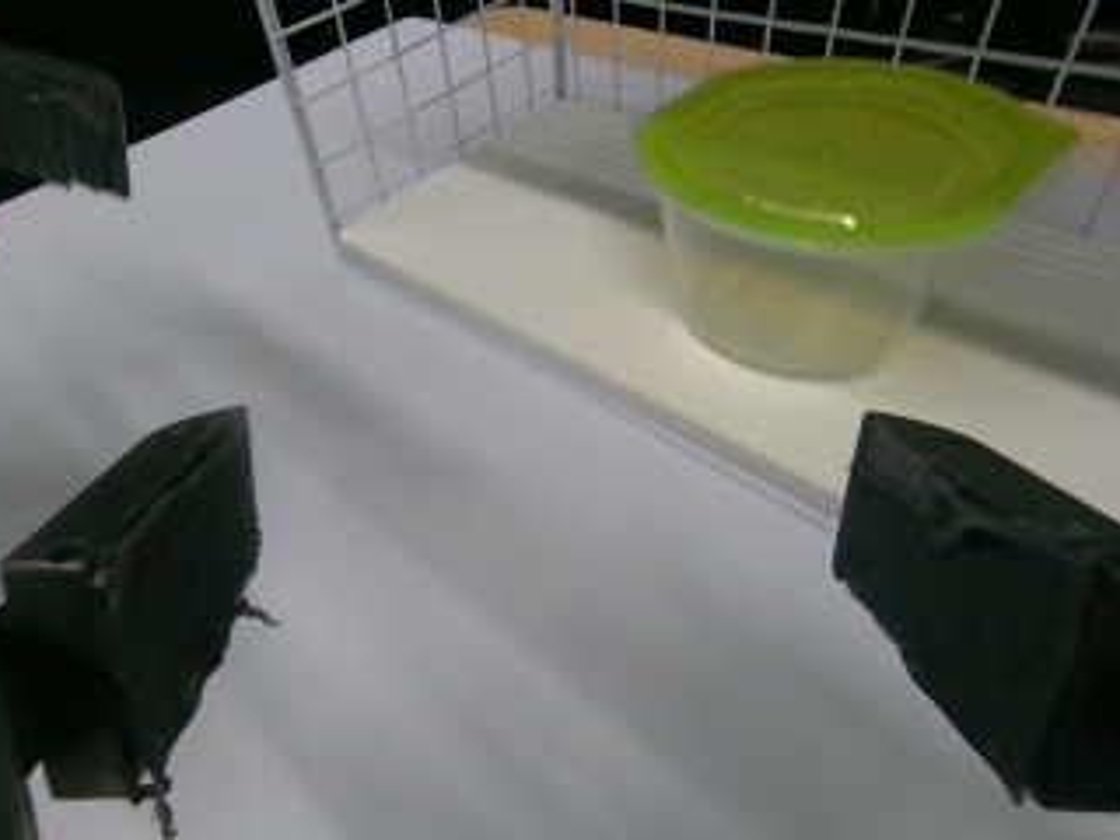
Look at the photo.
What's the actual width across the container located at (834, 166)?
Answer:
About 10.2 centimeters, judging by the image.
